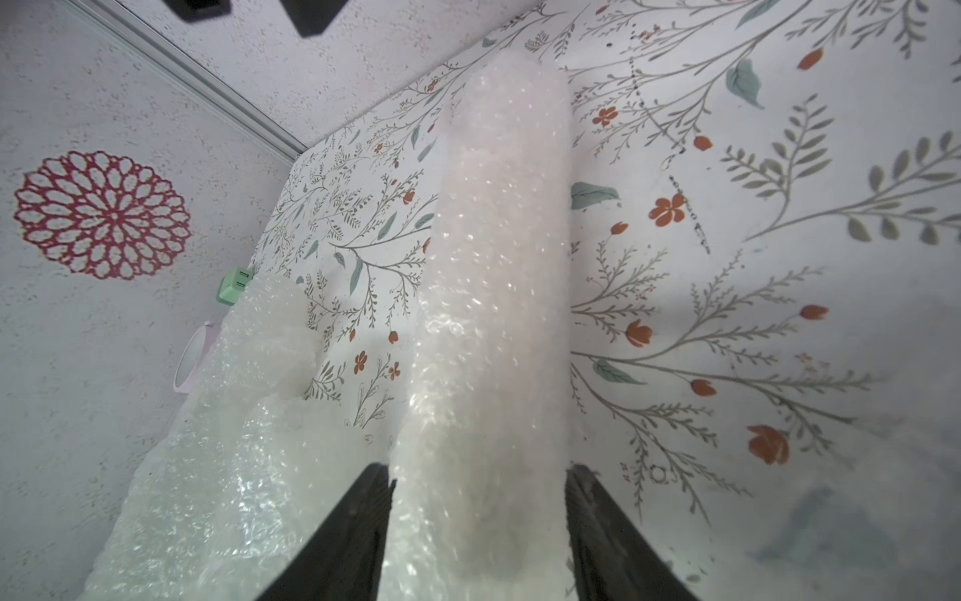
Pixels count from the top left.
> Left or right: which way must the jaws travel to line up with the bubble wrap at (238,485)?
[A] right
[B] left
[B]
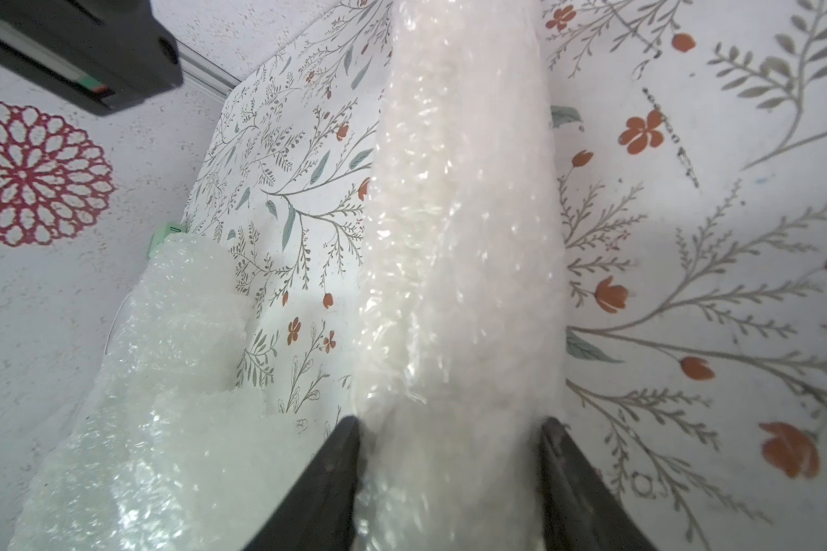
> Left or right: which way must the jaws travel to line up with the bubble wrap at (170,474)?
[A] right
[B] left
[B]
